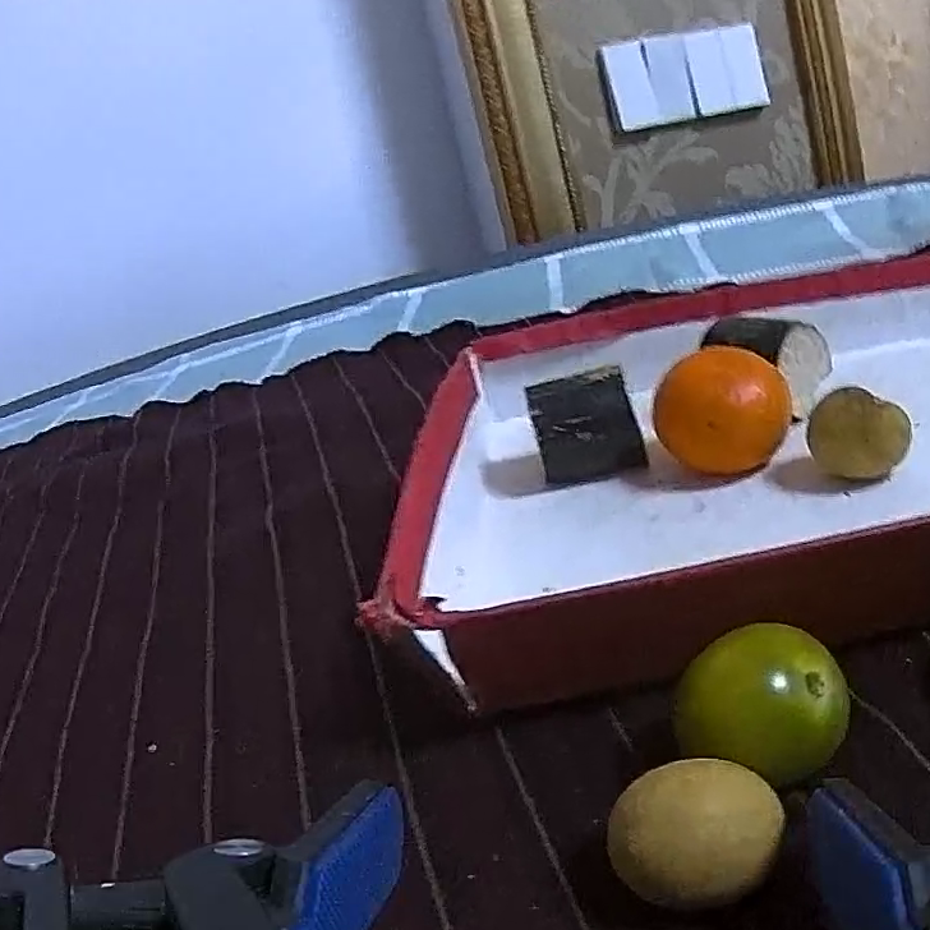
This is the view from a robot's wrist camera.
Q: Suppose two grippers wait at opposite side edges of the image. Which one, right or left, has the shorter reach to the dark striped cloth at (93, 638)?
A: left
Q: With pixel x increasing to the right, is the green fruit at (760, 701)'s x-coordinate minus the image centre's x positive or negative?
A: positive
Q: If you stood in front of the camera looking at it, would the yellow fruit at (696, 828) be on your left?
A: yes
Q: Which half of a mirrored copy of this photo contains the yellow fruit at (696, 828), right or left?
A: left
